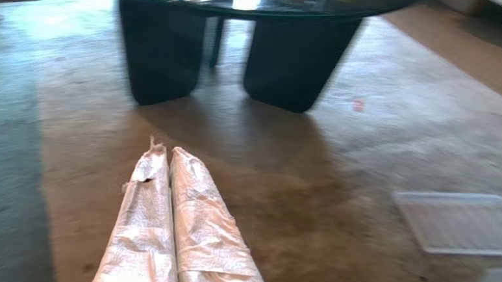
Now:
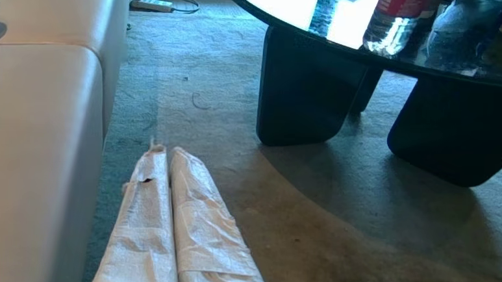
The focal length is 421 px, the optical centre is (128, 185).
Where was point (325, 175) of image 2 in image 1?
[193, 122]
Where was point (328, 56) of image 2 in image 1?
[172, 16]
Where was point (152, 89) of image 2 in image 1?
[30, 72]
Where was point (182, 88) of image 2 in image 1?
[58, 67]
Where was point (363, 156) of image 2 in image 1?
[222, 101]
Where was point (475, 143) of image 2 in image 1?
[301, 74]
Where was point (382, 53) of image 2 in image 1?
[200, 1]
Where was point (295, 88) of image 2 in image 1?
[152, 49]
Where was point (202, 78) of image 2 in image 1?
[76, 56]
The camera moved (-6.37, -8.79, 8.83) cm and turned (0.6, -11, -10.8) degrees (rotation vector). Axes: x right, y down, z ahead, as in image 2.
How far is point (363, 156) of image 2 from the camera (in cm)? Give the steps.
Same point in image 1: (222, 101)
Lens distortion: small
Corrected for the turn = (222, 101) rotated by (-0.6, 11, 10.8) degrees = (326, 128)
Shift in x = 326 - 363 = -37 px
Pixels from centre = 326 - 128 = 198 px
Depth = (focal length · move right - pixels from centre · move ahead) / shift = (421 · (-6.37) - 198 · 8.83) / (-37) = (-2681.77 - 1748.34) / (-37) = -4430.11 / (-37) = 119.7 cm
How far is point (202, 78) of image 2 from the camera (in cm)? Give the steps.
Same point in image 1: (76, 56)
Lens distortion: small
Corrected for the turn = (76, 56) rotated by (-0.6, 11, 10.8) degrees = (181, 61)
Shift in x = 181 - 202 = -21 px
Pixels from centre = 181 - 128 = 53 px
Depth = (focal length · move right - pixels from centre · move ahead) / shift = (421 · (-6.37) - 53 · 8.83) / (-21) = (-2681.77 - 467.99) / (-21) = -3149.76 / (-21) = 150.0 cm
